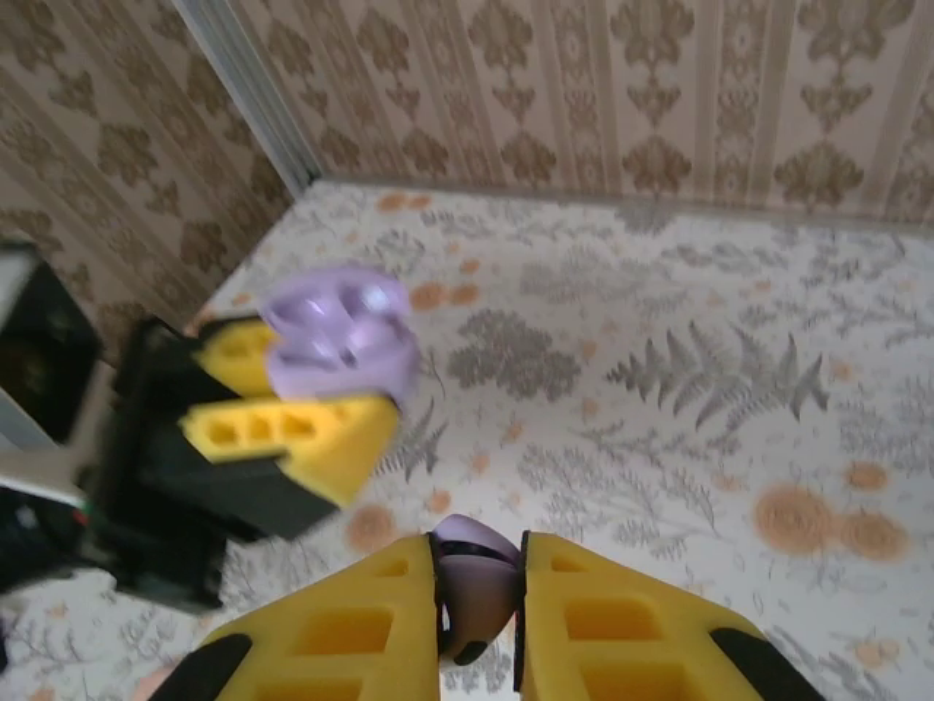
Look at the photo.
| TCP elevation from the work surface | 11.6 inches. |
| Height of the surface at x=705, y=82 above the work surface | 4.3 inches. |
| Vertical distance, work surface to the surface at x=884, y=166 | 1.4 inches. |
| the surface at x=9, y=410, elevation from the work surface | 11.7 inches. |
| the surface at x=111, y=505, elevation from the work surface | 10.2 inches. |
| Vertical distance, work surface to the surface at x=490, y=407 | 0.0 inches. |
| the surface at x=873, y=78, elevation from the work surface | 4.4 inches. |
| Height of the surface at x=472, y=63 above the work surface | 5.2 inches. |
